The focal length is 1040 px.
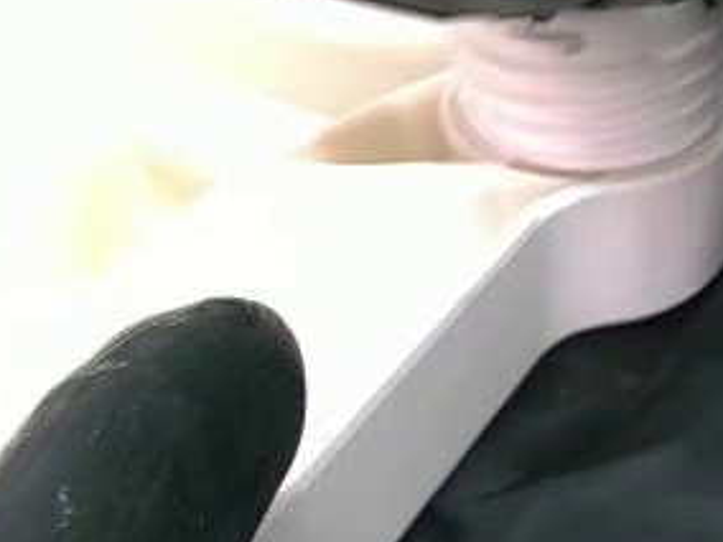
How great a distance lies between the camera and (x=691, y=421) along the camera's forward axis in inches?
7.08

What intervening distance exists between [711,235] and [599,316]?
0.02 m

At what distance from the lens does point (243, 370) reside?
0.09m

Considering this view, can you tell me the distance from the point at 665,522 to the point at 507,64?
0.262 ft

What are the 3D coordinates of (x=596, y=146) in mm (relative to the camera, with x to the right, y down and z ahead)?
(36, -19, 157)

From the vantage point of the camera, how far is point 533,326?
0.573 ft

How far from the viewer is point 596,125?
15.4 centimetres

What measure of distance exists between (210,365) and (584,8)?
7.0cm

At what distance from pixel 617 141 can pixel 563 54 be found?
1.8 cm

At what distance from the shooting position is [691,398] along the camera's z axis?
0.600 ft

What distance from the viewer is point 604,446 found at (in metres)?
0.18

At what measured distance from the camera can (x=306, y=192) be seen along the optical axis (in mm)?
182

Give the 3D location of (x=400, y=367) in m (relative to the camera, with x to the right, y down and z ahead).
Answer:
(0.006, 0.013, 0.142)

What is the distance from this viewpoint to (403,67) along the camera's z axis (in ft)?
0.69

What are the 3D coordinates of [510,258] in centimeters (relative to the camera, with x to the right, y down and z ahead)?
(2.3, -0.2, 15.6)

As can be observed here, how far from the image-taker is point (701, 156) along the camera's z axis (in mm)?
161
